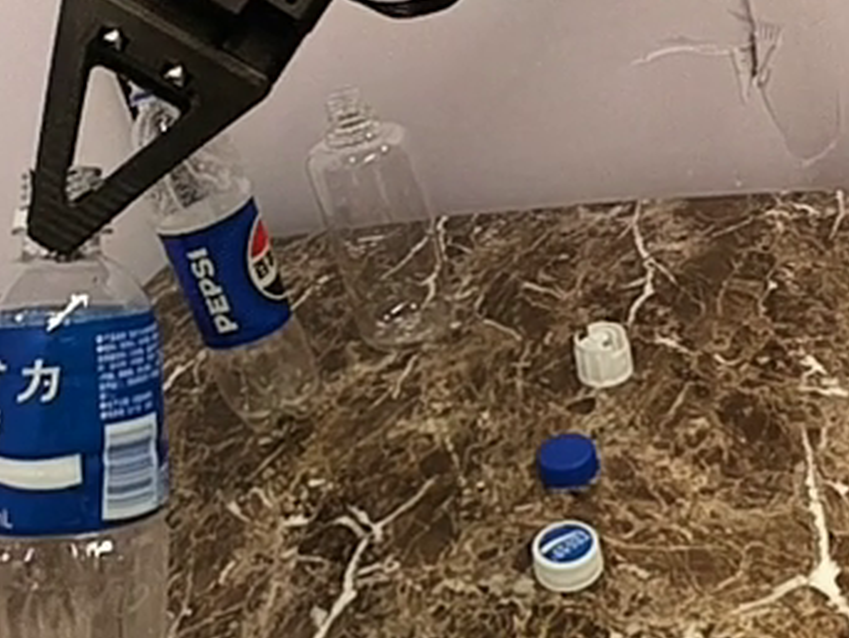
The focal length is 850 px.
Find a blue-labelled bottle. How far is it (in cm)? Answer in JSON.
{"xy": [212, 232], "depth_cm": 45.7}
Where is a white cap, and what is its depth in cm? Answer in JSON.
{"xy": [569, 562], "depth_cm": 36.0}
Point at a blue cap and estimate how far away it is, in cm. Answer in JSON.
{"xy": [569, 462], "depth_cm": 41.5}
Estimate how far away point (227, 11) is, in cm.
21.0
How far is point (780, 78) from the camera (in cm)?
63.6
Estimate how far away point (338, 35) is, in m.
0.75
